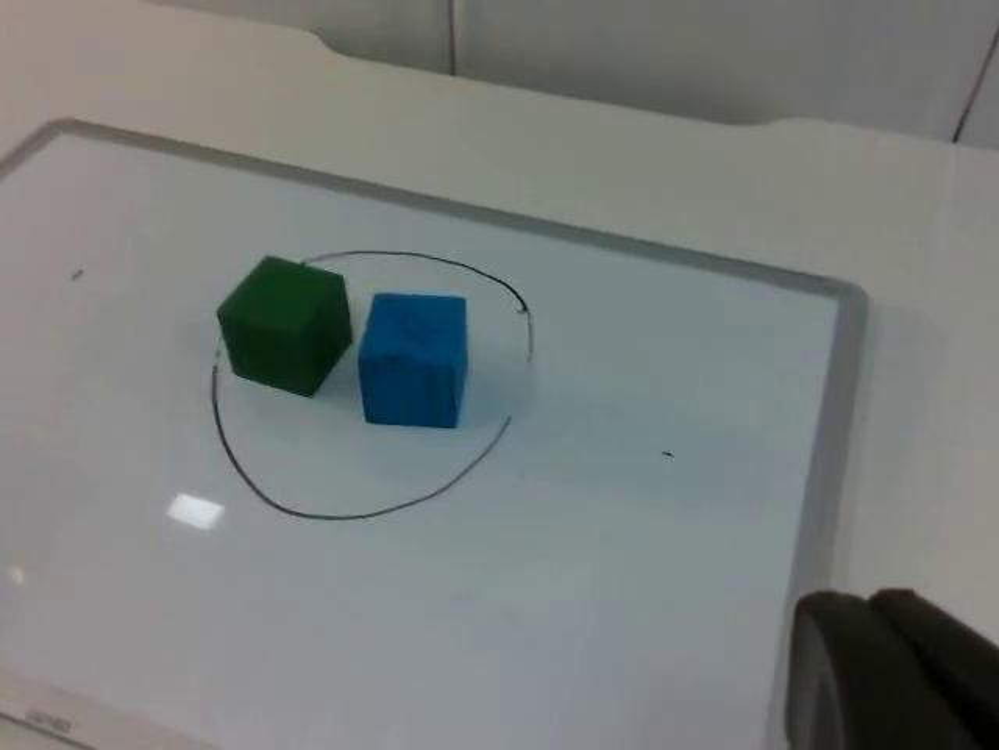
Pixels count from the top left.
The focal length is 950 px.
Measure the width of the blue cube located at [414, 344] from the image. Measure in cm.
5 cm
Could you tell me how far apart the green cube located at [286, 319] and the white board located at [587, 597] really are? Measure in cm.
20 cm
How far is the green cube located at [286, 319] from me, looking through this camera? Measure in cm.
48 cm
